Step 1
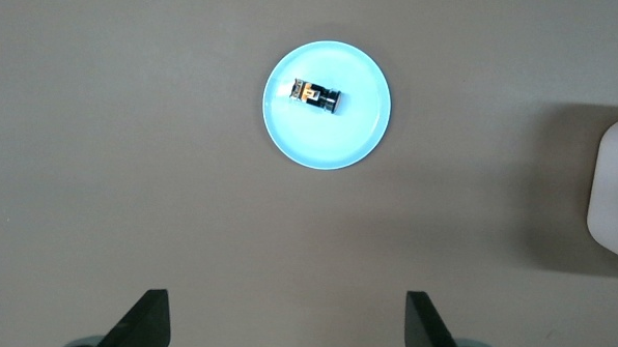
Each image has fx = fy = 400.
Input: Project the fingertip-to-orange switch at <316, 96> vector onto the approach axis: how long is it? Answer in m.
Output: about 0.409 metres
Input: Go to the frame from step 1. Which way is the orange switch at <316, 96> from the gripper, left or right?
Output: right
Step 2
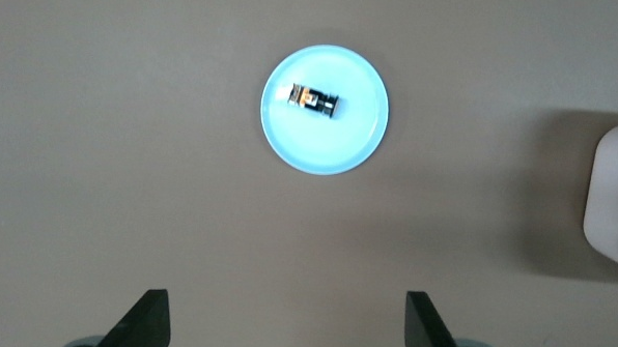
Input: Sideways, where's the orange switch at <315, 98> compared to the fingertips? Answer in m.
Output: 0.014 metres to the right
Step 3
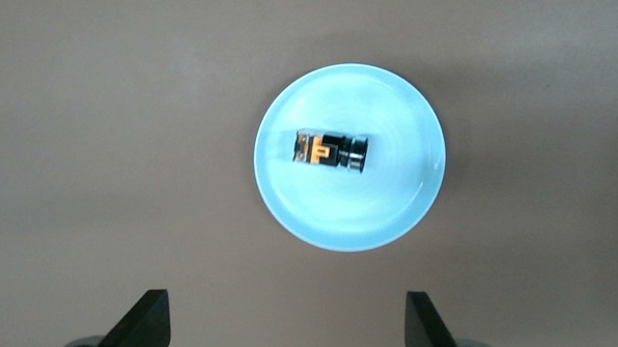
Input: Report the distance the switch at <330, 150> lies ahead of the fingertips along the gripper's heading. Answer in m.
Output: about 0.210 metres
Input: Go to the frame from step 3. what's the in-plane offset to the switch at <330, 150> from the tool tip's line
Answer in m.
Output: 0.026 metres to the right and 0.054 metres up
